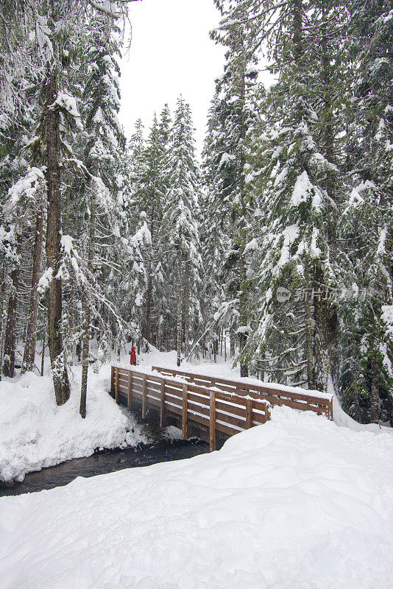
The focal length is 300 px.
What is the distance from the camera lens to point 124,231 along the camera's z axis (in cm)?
2055

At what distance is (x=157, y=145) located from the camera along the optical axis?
24281mm

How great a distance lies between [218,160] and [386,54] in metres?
7.46

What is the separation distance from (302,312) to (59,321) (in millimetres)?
8693

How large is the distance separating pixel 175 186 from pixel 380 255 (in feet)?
49.7

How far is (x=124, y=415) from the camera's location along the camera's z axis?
13.1 m

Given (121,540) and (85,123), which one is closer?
(121,540)

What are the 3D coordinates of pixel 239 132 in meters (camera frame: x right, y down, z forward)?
(1.99, -7.47, 14.03)

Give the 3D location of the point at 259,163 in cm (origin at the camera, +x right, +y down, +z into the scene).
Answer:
(203, -424, 979)

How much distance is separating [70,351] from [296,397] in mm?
8315

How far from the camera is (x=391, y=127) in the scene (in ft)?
30.5

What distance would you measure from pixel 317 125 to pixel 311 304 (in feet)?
16.7

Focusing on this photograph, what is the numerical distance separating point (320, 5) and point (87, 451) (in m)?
16.7

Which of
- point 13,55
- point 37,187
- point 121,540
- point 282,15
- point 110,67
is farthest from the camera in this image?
point 110,67

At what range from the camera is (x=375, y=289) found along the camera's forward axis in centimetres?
937

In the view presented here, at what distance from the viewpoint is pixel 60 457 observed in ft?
33.4

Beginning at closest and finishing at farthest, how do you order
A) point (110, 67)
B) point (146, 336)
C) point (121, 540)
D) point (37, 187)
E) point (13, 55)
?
point (121, 540) → point (13, 55) → point (37, 187) → point (110, 67) → point (146, 336)

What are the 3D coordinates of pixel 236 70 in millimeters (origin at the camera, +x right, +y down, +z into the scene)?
(1136, -6348, 8594)

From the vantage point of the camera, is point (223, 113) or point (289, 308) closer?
point (289, 308)

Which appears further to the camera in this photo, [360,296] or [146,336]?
[146,336]

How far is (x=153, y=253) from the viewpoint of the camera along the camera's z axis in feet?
84.3

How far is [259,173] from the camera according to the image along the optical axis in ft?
33.1

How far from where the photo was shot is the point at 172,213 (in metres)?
20.2
